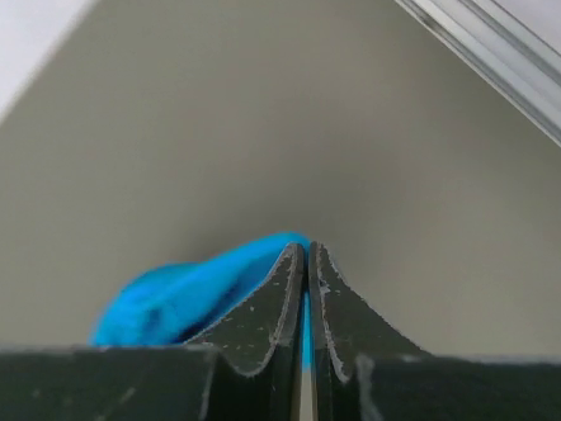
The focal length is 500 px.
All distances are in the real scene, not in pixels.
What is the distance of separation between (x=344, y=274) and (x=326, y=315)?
327mm

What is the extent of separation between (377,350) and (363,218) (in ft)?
1.109

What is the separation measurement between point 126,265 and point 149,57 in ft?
0.698

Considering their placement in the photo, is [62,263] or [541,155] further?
[62,263]

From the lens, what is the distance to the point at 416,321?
386mm

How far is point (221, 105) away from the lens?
18.66 inches

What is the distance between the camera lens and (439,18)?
39.1 centimetres

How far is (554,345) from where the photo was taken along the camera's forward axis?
34.4cm

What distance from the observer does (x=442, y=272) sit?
0.380m

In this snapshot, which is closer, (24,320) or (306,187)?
(306,187)

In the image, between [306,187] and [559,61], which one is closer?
[559,61]

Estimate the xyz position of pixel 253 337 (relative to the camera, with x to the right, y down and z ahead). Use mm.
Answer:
(-4, 20, 81)

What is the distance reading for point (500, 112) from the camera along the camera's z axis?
36.7cm

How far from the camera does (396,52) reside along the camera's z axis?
405 mm

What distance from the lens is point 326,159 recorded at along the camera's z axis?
1.397 ft

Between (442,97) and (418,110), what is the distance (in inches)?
0.86

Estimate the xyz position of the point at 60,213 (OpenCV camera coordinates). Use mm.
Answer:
(-236, 3, 553)

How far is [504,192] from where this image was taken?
14.30 inches

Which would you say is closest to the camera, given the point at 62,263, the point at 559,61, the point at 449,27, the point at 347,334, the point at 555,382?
the point at 555,382

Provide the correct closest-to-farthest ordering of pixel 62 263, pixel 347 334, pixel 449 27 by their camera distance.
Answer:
pixel 347 334
pixel 449 27
pixel 62 263

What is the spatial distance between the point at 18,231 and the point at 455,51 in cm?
49.7

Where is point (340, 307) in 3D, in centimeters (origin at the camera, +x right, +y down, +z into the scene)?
(1.1, 1.8, 9.4)

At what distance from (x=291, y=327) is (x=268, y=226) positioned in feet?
1.173
